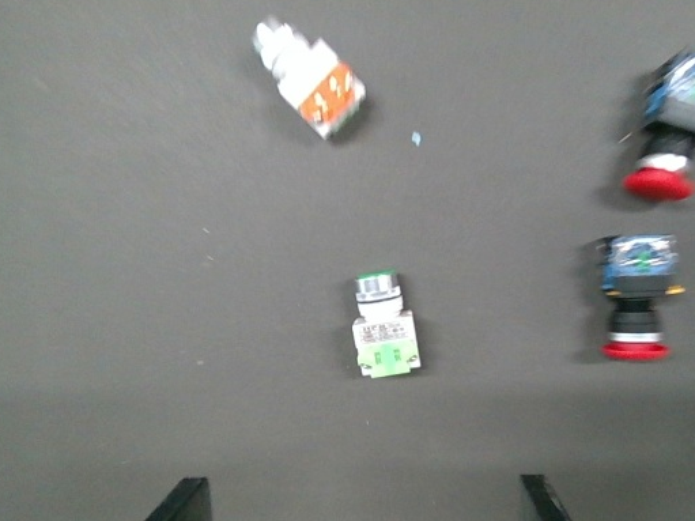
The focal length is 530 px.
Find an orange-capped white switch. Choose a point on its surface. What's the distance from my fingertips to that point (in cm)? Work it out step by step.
Where the fingertips would meet: pixel (366, 511), depth ≈ 16.4 cm
Orange-capped white switch: pixel (318, 85), depth ≈ 29.4 cm
Ahead = object depth - fingertip depth = 29.4 - 16.4 = 13.0 cm
Right of the fingertips ≈ -3.5 cm
Down from the fingertips ≈ -18.9 cm
Distance = sqrt(ahead^2 + right^2 + down^2) = sqrt(13.0^2 + (-3.5)^2 + (-18.9)^2) = 23.2 cm
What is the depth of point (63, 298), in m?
0.340
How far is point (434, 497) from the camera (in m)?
0.362
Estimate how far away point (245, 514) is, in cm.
36.3
